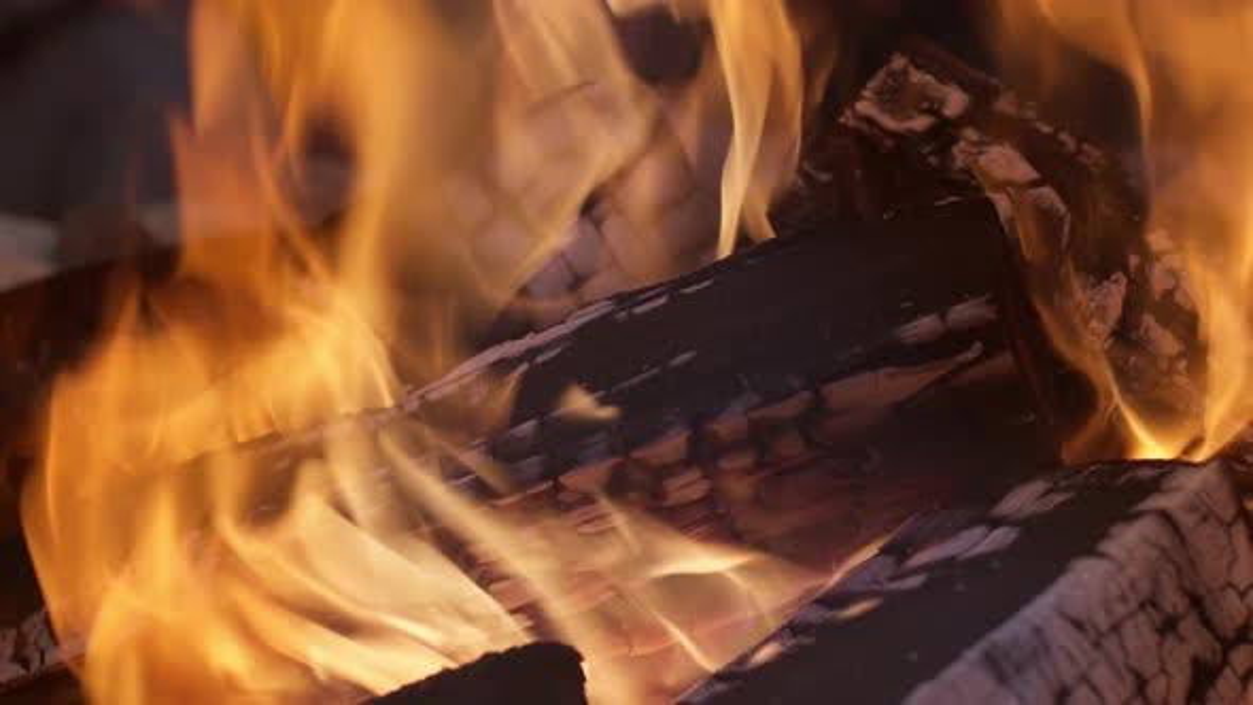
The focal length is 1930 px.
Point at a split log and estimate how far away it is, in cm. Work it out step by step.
Pixel: (1048, 234)
Edge pixels: (895, 56), (1188, 417)
Span in the image = sqrt((1188 - 895)^2 + (417 - 56)^2) = 465 px
Actual span ≈ 16.0 cm
Depth = focal length * actual span / span in the image = 1930 * 16.0 / 465 = 66.4 cm
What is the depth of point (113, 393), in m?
0.749
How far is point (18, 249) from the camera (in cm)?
72.5
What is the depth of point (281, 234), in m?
0.760
